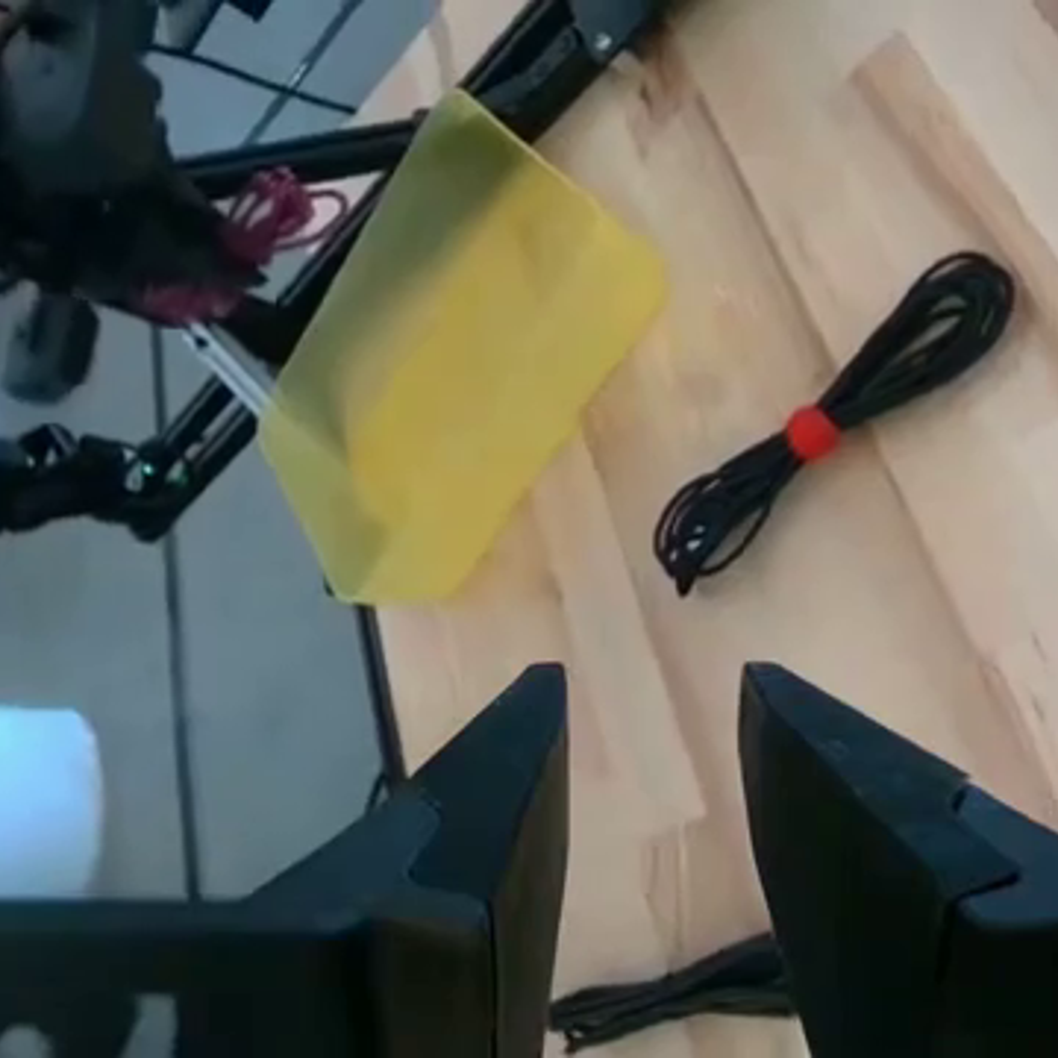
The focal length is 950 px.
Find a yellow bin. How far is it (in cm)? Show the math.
Pixel: (501, 289)
Opposite edges: (312, 540), (567, 180)
Apparent size = √((567 − 312)² + (540 − 180)²) = 441 px
Actual size ≈ 26.3 cm
Distance from the camera = focal length × actual size / apparent size = 950 × 26.3 / 441 = 56.7 cm
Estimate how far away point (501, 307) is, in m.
0.588
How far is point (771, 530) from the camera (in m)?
0.430
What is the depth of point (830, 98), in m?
0.450
